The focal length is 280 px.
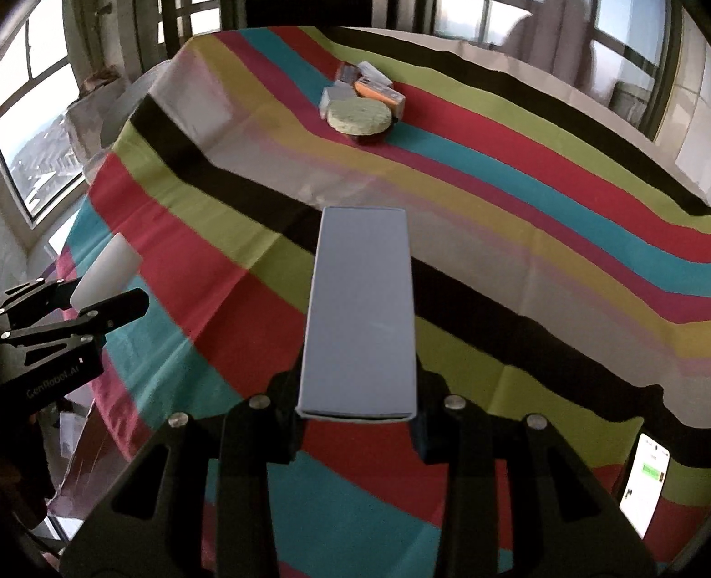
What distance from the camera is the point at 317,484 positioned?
0.392 ft

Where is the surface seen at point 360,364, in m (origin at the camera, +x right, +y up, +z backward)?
(0.002, -0.024, -0.086)

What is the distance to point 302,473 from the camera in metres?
0.124

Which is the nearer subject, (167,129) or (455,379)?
(455,379)

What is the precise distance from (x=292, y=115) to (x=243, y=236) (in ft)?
0.770

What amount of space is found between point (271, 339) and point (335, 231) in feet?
0.328

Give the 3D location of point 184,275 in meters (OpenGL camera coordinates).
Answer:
(-0.144, 0.010, -0.205)

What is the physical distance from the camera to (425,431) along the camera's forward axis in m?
0.072

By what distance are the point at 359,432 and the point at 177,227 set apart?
0.254 metres

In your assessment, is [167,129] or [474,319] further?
[167,129]

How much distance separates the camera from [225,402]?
149 mm

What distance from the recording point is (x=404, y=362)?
8.7 centimetres

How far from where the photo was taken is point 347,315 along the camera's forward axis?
94 millimetres

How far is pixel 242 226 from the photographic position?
0.244m

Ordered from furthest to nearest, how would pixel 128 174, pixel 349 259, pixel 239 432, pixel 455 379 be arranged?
1. pixel 128 174
2. pixel 455 379
3. pixel 349 259
4. pixel 239 432

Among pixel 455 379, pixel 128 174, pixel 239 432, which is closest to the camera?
pixel 239 432

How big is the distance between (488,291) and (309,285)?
0.449 feet

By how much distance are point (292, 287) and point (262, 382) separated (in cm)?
7.5

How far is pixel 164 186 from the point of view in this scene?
11.23 inches

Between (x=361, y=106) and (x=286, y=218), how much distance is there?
0.195 m

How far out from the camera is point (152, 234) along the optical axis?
0.771ft

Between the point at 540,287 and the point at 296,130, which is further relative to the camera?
the point at 296,130

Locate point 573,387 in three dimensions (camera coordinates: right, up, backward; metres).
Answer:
(0.155, -0.071, -0.146)
